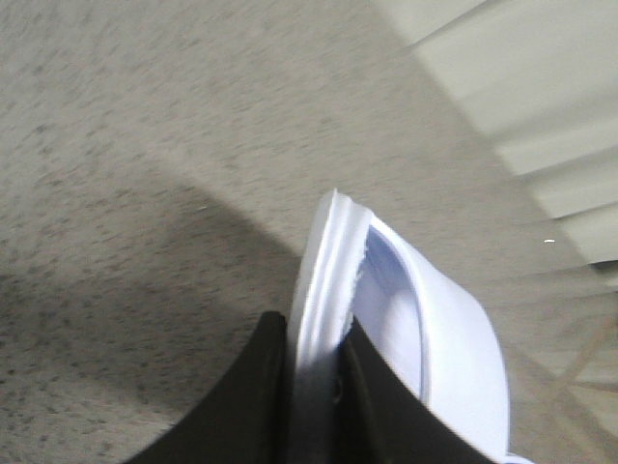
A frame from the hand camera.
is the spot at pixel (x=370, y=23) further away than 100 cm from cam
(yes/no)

No

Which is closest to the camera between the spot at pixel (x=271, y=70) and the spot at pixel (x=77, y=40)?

The spot at pixel (x=77, y=40)

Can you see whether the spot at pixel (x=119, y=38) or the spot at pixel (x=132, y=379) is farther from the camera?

The spot at pixel (x=119, y=38)

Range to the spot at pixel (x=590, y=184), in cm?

62.2 cm

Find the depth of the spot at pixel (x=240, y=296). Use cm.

25.6 cm

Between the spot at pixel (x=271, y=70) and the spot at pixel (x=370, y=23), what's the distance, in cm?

15.2 cm

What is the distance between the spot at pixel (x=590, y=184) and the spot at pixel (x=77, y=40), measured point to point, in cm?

62.0 cm

